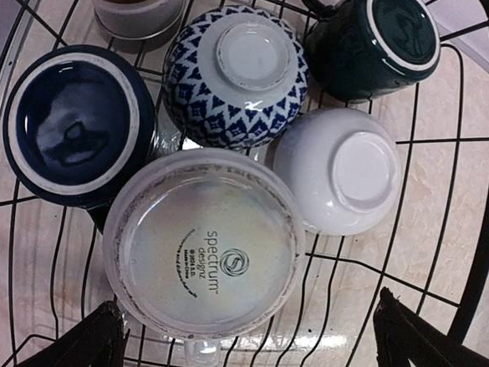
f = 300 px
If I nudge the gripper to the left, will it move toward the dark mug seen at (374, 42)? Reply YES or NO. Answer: NO
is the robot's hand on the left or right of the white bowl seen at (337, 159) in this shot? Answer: Left
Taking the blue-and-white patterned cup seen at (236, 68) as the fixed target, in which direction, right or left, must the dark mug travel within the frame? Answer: Left
